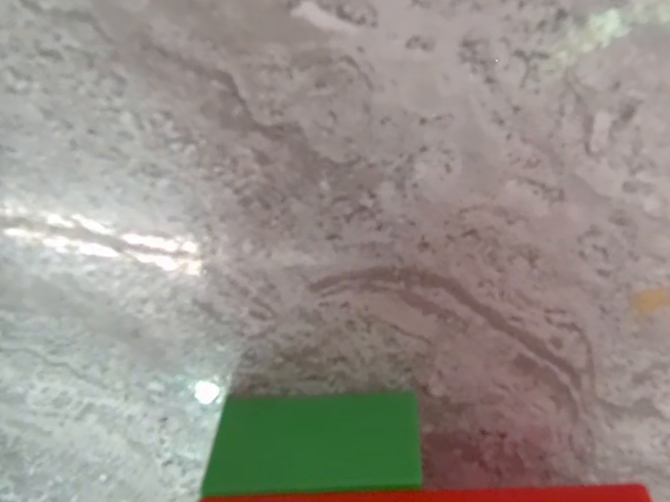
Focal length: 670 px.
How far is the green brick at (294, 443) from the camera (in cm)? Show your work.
Real size ≈ 3.2 cm
Opposite edges: (212, 447), (419, 438)
Size in the image = √((419 − 212)² + (447 − 438)²) = 207 px
Depth = focal length × real size / size in the image = 670 × 3.2 / 207 = 10.4 cm
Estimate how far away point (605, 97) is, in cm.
9.6
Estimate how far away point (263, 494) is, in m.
0.10
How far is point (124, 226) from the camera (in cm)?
9.8
